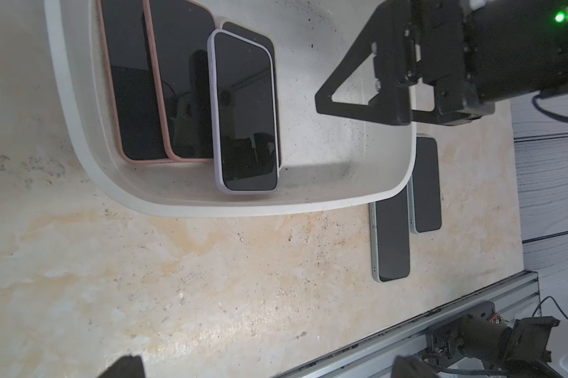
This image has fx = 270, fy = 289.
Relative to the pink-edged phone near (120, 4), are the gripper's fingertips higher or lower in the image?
The gripper's fingertips are lower in the image.
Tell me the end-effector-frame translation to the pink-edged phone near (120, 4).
It's 12.1 centimeters left, 13.1 centimeters up and 22.8 centimeters forward.
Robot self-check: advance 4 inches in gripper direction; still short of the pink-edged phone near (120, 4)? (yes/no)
Yes
